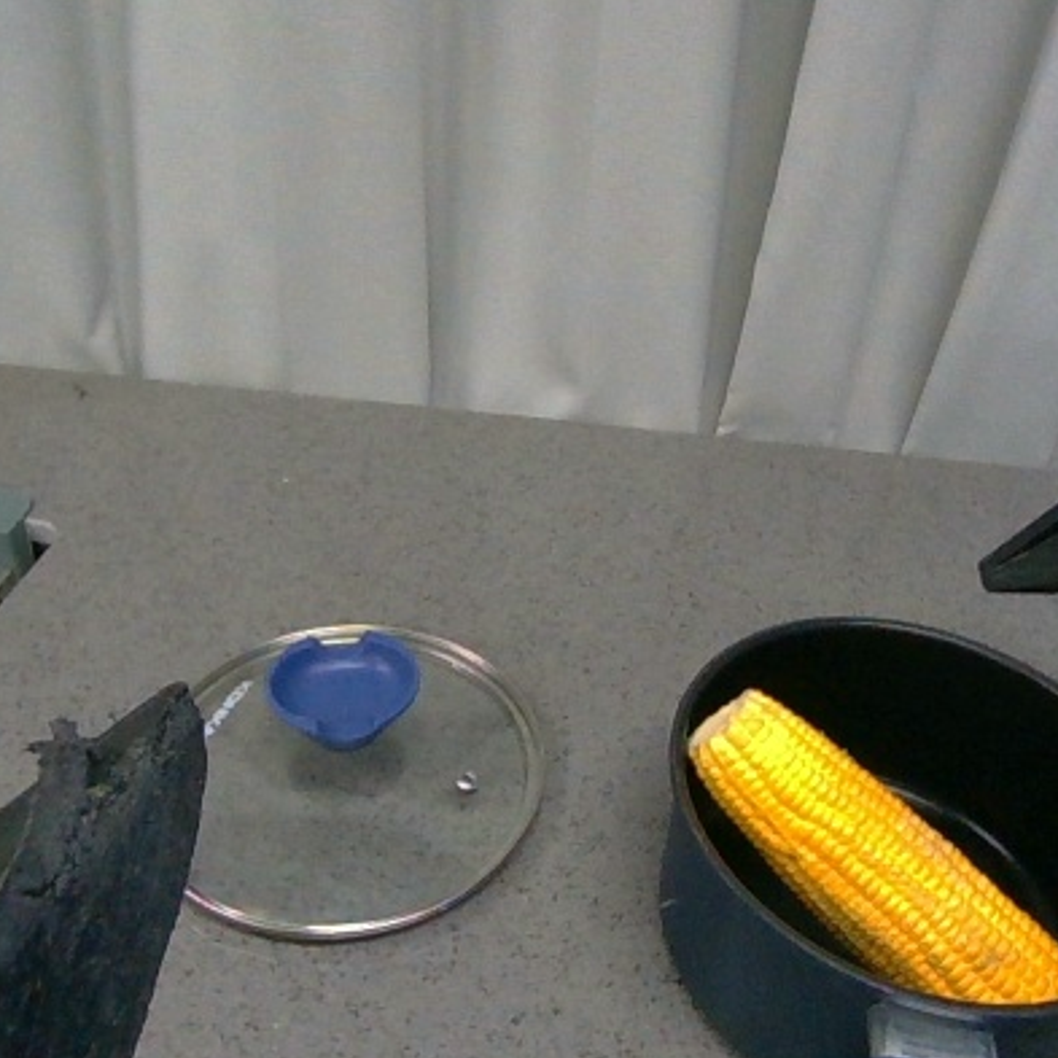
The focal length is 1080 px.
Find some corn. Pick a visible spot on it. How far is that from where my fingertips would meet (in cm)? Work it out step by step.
Where the fingertips would meet: at (654, 724), depth ≈ 10.2 cm
Corn: at (932, 927), depth ≈ 33.7 cm
Forward = object depth − fingertip depth = 33.7 − 10.2 = 23.5 cm
Right of the fingertips ≈ 11.2 cm
Down from the fingertips ≈ 10.7 cm
Distance = √(forward² + right² + down²) = √(23.5² + 11.2² + 10.7²) = 28.1 cm
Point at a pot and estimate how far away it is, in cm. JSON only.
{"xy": [973, 738], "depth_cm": 43.1}
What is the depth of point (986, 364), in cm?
68.0
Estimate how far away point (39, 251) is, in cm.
71.0
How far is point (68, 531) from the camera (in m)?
0.604
